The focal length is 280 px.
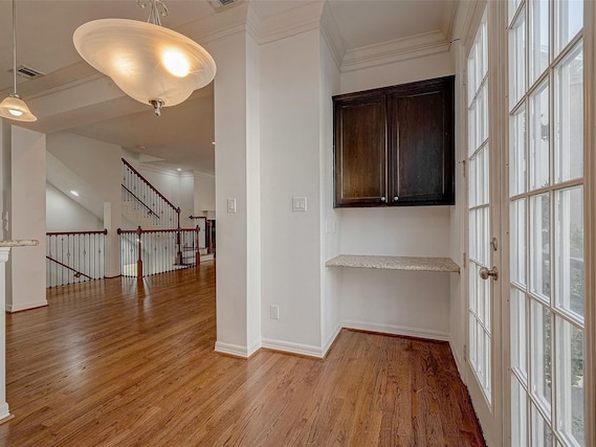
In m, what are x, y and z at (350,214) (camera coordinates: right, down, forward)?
(0.56, -0.10, 2.87)

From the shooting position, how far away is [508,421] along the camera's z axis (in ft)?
3.64

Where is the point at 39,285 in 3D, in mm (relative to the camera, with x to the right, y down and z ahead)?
(-3598, 863, 4039)

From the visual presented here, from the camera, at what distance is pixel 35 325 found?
10.7ft

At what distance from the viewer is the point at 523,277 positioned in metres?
1.01

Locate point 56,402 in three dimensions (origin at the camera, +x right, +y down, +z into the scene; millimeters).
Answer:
(-1519, 1130, 1819)

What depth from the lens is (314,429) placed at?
1.52m

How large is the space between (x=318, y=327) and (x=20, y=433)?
1847 millimetres

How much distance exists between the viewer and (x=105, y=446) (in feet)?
4.74

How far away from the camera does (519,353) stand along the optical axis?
1.04 meters

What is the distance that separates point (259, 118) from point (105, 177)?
5.37m

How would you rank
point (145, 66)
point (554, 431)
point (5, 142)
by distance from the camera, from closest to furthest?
1. point (554, 431)
2. point (145, 66)
3. point (5, 142)

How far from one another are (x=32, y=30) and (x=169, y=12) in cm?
132

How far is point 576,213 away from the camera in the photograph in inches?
26.5

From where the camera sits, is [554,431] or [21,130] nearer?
[554,431]

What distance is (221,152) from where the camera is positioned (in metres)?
2.42

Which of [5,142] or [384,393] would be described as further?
[5,142]

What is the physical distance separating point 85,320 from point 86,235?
359cm

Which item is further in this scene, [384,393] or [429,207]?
[429,207]

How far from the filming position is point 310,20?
7.35 ft

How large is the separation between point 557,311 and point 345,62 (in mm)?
2826

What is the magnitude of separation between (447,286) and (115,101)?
155 inches

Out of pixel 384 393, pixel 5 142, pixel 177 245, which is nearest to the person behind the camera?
pixel 384 393
